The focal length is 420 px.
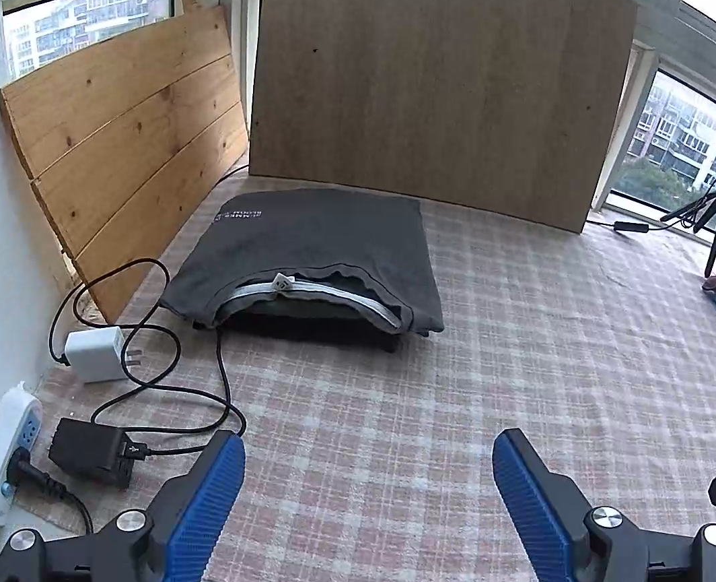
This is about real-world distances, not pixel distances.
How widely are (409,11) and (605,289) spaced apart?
0.490 m

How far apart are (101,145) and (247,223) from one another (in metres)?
0.197

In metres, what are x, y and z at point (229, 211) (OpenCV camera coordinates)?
(-0.160, -0.100, 0.495)

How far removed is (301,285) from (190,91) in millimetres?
355

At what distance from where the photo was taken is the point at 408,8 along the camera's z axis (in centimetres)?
49.2

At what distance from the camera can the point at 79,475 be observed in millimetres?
264

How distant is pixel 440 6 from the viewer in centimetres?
48.4

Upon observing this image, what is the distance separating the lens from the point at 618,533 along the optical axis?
6.2cm

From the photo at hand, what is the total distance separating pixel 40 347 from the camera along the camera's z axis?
0.316 metres

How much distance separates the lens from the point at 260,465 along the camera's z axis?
31.1cm

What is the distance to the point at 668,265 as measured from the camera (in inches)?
23.93

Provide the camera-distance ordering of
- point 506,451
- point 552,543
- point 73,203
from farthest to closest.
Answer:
point 73,203
point 506,451
point 552,543

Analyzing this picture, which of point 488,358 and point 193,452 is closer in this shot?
point 193,452

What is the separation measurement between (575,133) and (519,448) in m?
0.611

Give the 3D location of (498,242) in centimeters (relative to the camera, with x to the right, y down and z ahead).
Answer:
(20.3, -7.3, 57.6)

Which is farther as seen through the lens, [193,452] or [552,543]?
[193,452]

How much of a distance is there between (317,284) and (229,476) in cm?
29.2

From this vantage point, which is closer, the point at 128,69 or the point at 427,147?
the point at 128,69

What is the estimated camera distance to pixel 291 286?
15.09 inches

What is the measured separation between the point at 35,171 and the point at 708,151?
109.6 centimetres

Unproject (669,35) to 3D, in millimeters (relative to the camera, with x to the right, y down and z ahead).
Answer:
(511, -443, 446)

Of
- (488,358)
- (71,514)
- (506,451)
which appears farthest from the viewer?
(488,358)

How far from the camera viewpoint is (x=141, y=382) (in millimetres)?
339
